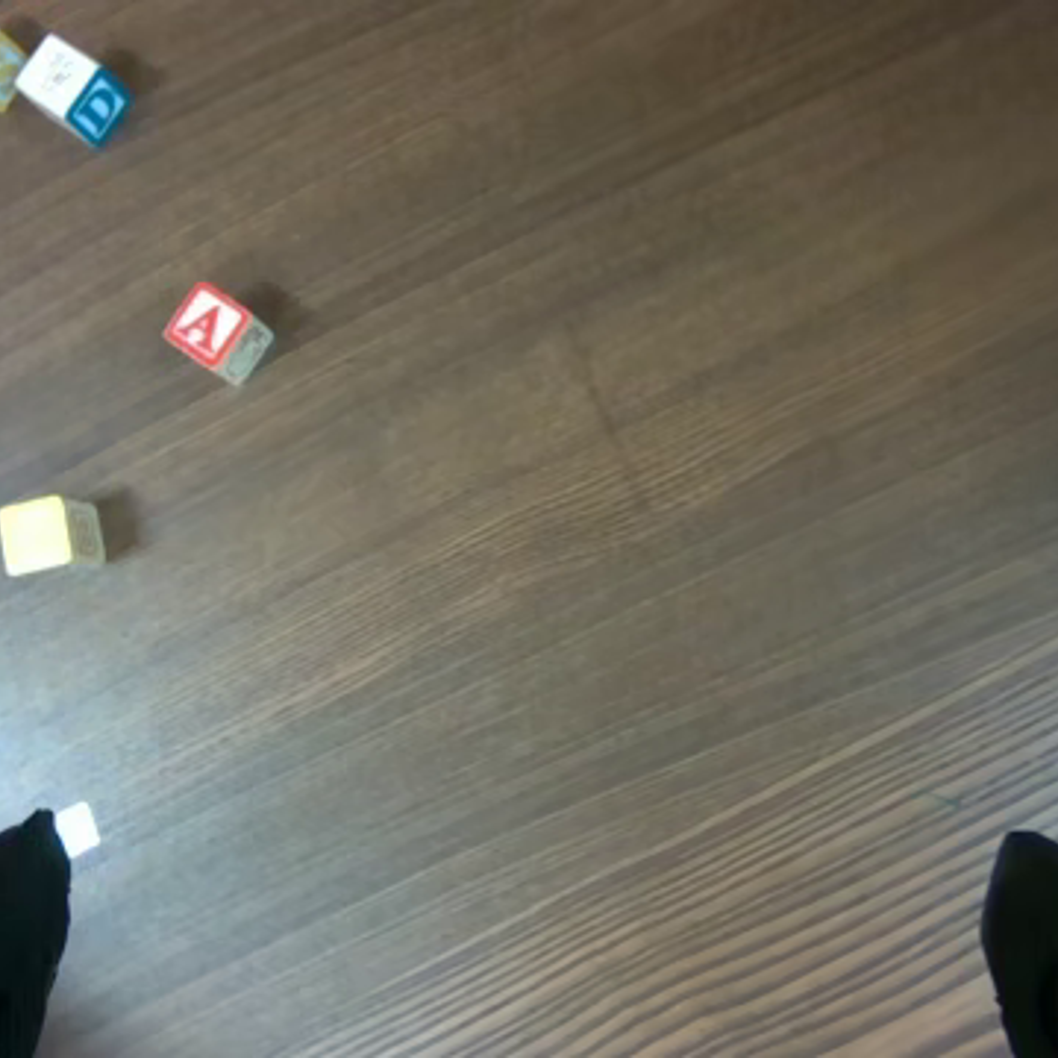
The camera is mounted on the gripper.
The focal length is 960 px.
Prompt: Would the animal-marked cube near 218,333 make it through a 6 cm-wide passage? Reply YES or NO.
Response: YES.

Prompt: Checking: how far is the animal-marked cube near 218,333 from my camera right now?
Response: Approx. 41.4 cm.

